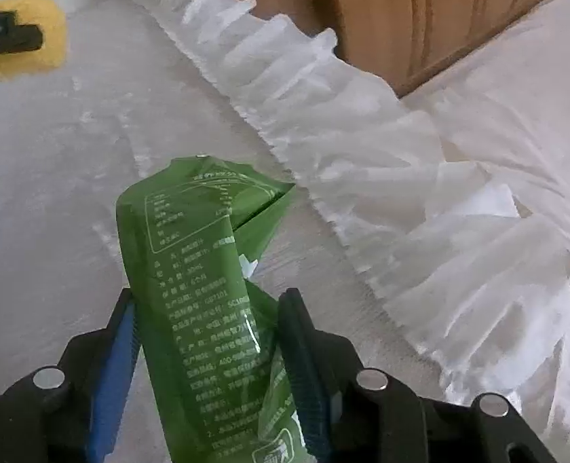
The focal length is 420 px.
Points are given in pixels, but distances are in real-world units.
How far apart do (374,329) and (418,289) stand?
3.0cm

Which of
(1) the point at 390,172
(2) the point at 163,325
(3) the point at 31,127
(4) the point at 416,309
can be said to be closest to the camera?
(2) the point at 163,325

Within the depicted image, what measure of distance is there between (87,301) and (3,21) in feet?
0.562

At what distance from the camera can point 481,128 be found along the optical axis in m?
0.640

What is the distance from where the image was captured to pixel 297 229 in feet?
0.787

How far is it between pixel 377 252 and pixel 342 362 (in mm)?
136

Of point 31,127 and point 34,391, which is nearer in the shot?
point 34,391

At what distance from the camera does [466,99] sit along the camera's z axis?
0.674m

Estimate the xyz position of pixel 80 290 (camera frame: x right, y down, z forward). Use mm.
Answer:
(-127, 40, 240)

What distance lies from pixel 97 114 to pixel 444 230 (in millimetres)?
292

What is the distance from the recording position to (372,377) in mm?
84

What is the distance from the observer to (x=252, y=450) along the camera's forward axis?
0.110 meters

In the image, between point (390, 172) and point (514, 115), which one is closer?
point (390, 172)

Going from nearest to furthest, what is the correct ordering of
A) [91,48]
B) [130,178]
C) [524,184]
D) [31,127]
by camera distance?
[130,178] → [31,127] → [91,48] → [524,184]

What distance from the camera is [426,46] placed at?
0.645m

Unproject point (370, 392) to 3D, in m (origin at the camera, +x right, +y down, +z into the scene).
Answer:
(0.018, 0.032, 0.079)

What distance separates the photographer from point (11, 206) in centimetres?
28.9

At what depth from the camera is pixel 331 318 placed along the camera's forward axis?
211mm

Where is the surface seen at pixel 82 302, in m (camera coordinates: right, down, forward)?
(-0.123, 0.046, 0.235)

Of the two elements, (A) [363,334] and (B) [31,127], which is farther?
(B) [31,127]

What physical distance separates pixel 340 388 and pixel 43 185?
0.302 meters

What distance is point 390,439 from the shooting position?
0.066 meters

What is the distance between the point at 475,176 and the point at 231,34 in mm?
250
